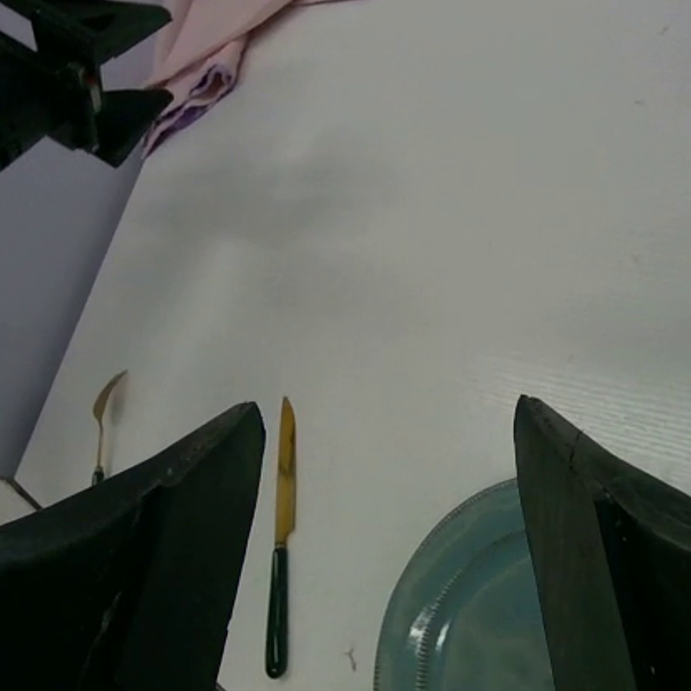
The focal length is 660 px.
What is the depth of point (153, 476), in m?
0.097
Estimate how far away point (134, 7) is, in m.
0.458
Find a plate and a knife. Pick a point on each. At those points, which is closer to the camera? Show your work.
Plate: at (462, 656), depth ≈ 34.9 cm
Knife: at (286, 434), depth ≈ 49.8 cm
Depths: 34.9 < 49.8
Closer to the camera: plate
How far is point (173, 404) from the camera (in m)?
0.611
